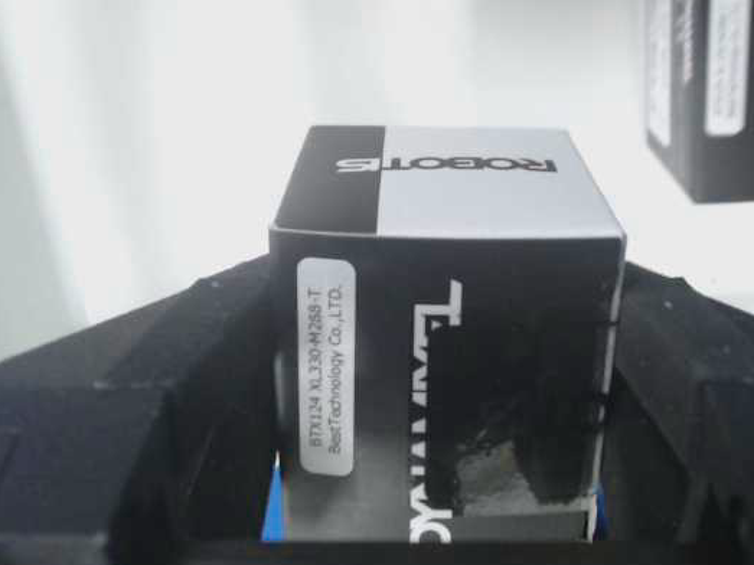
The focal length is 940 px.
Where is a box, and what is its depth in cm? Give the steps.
Pixel: (447, 261)
Opposite edges: (278, 334), (614, 334)
Size in the image = 614 - 278 = 336 px
True size ≈ 4.7 cm
Distance = focal length × true size / size in the image = 940 × 4.7 / 336 = 13.1 cm
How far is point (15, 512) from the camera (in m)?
0.08
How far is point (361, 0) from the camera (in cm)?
26.1
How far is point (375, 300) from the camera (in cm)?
12.9
